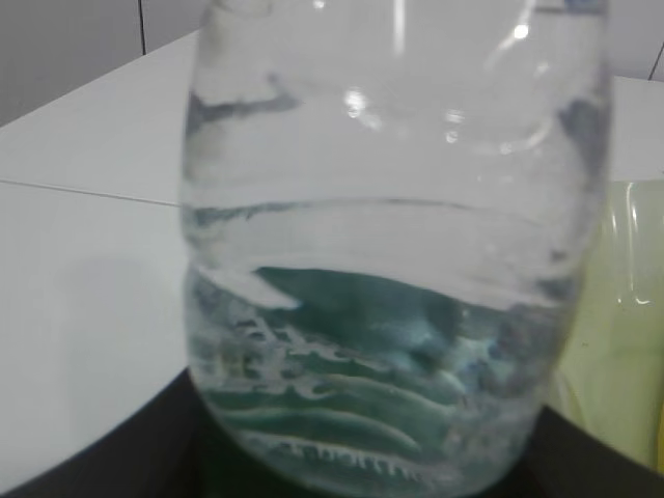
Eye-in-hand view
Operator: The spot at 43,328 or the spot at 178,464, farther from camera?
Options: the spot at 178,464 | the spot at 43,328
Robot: the spot at 43,328
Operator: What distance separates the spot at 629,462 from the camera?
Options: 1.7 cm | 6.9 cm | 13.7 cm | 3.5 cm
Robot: 6.9 cm
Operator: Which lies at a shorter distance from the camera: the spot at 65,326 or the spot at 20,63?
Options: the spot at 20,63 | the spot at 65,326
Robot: the spot at 65,326
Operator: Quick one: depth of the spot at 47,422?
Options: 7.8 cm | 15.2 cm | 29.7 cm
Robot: 15.2 cm
